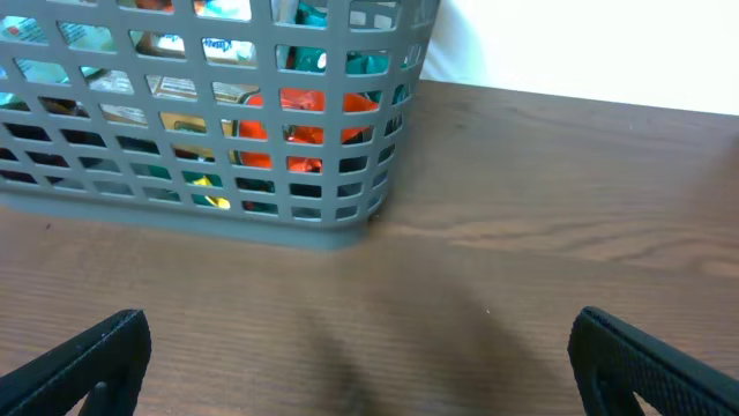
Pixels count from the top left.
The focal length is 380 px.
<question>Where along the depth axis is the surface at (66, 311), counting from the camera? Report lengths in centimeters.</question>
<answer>25.2 centimeters</answer>
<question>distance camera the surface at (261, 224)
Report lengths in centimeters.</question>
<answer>29.2 centimeters</answer>
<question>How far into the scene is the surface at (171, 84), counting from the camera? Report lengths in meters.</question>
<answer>0.209 meters</answer>
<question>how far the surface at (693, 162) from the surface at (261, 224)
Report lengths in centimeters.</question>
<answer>52.6 centimeters</answer>
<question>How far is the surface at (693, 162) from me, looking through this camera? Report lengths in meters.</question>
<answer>0.465 meters</answer>
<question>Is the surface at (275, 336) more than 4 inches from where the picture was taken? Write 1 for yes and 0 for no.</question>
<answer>1</answer>
